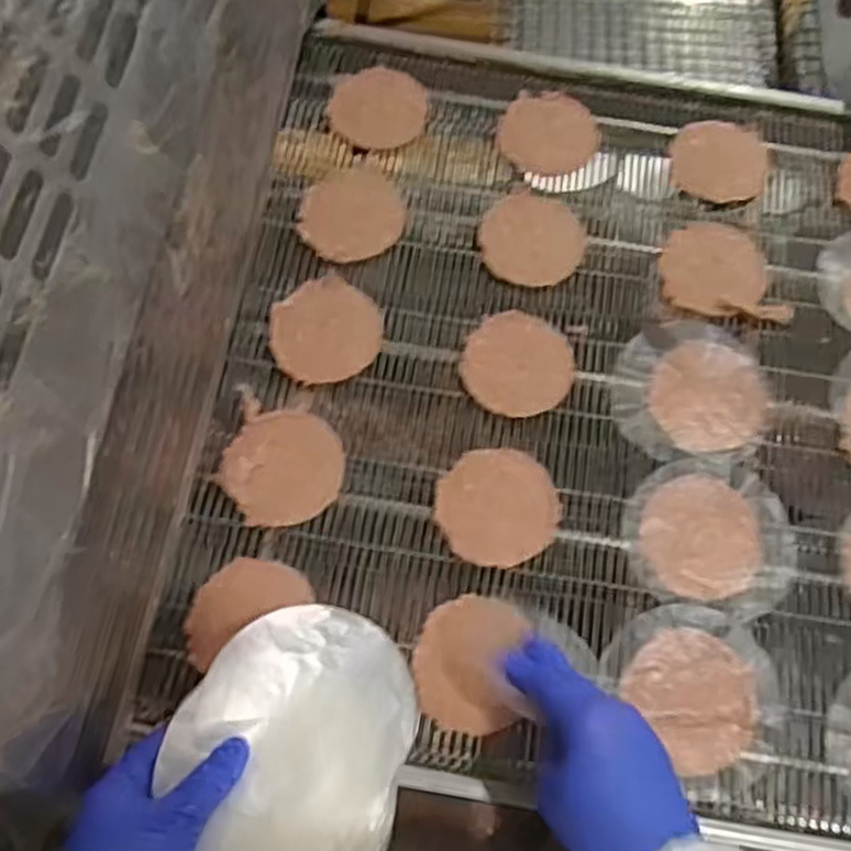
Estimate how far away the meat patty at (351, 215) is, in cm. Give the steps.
Edge pixels: (297, 215), (407, 215)
True span: about 9.4 cm
Span in pixels = 407 - 297 = 110 px
Focal length: about 820 px
Distance = focal length * true span / span in pixels = 820 * 9.4 / 110 = 70.1 cm
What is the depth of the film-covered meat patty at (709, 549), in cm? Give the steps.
Edge pixels: (622, 537), (795, 538)
True span: about 12.7 cm
Span in pixels = sqrt((795 - 622)^2 + (538 - 537)^2) = 173 px
Distance = focal length * true span / span in pixels = 820 * 12.7 / 173 = 60.2 cm
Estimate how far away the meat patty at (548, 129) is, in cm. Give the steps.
Edge pixels: (496, 134), (599, 134)
True span: about 9.3 cm
Span in pixels = 599 - 496 = 103 px
Distance = focal length * true span / span in pixels = 820 * 9.3 / 103 = 74.0 cm
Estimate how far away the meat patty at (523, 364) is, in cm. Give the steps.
Edge pixels: (457, 366), (575, 366)
True span: about 9.3 cm
Span in pixels = 575 - 457 = 118 px
Distance = focal length * true span / span in pixels = 820 * 9.3 / 118 = 64.6 cm
